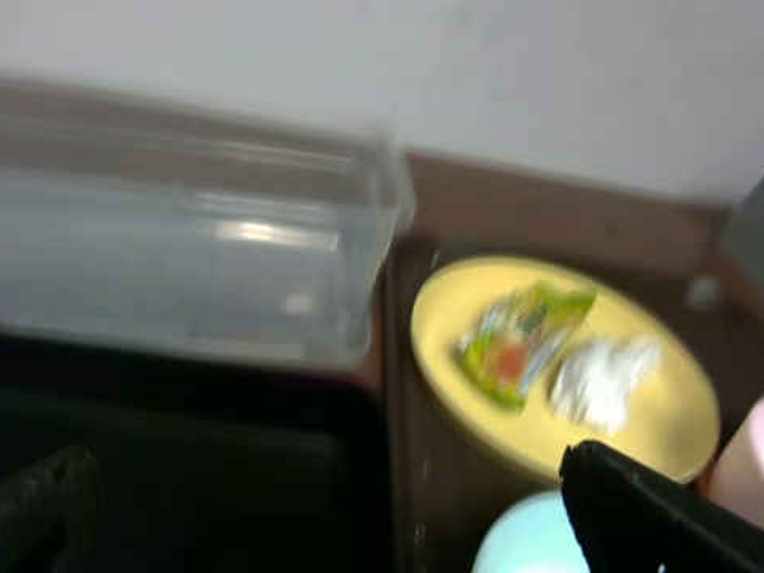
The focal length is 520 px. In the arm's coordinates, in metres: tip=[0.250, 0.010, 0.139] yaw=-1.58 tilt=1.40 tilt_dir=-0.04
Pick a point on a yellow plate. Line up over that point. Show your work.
Yellow plate: at (666, 438)
Spot straight below the gripper: below the image
Offset right in the image ≈ 0.220 m
Offset up in the image ≈ 0.131 m
Image right, in the arm's axes = (cos(yaw), sin(yaw)) = (cos(-1.58), sin(-1.58)) = (-0.009, -1.000)
Image up, in the arm's axes = (-sin(yaw), cos(yaw)) = (1.000, -0.009)
Move = offset right × image right + offset up × image up = 0.220 × (-0.009, -1.000) + 0.131 × (1.000, -0.009) = (0.129, -0.221) m
Target = tip + move = (0.250, 0.010) + (0.129, -0.221) = (0.379, -0.211) m
Distance to move = √(0.129² + (-0.221)²) = 0.256 m
Lined up already (within 0.02 m)? 0.256 ≥ 0.02, so no
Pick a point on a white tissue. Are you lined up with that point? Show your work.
White tissue: at (605, 368)
Spot straight below the gripper: below the image
Offset right in the image ≈ 0.184 m
Offset up in the image ≈ 0.160 m
Image right, in the arm's axes = (cos(yaw), sin(yaw)) = (cos(-1.58), sin(-1.58)) = (-0.009, -1.000)
Image up, in the arm's axes = (-sin(yaw), cos(yaw)) = (1.000, -0.009)
Move = offset right × image right + offset up × image up = 0.184 × (-0.009, -1.000) + 0.160 × (1.000, -0.009) = (0.158, -0.185) m
Target = tip + move = (0.250, 0.010) + (0.158, -0.185) = (0.408, -0.175) m
Distance to move = √(0.158² + (-0.185)²) = 0.243 m
Lined up (within 0.02 m)? 0.243 ≥ 0.02, so no
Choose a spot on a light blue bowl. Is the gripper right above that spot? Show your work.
Light blue bowl: at (527, 546)
Spot straight below the gripper: below the image
Offset right in the image ≈ 0.109 m
Offset up in the image ≈ 0.057 m
Image right, in the arm's axes = (cos(yaw), sin(yaw)) = (cos(-1.58), sin(-1.58)) = (-0.009, -1.000)
Image up, in the arm's axes = (-sin(yaw), cos(yaw)) = (1.000, -0.009)
Move = offset right × image right + offset up × image up = 0.109 × (-0.009, -1.000) + 0.057 × (1.000, -0.009) = (0.056, -0.110) m
Target = tip + move = (0.250, 0.010) + (0.056, -0.110) = (0.306, -0.100) m
Distance to move = √(0.056² + (-0.110)²) = 0.123 m
Lined up (within 0.02 m)? 0.123 ≥ 0.02, so no
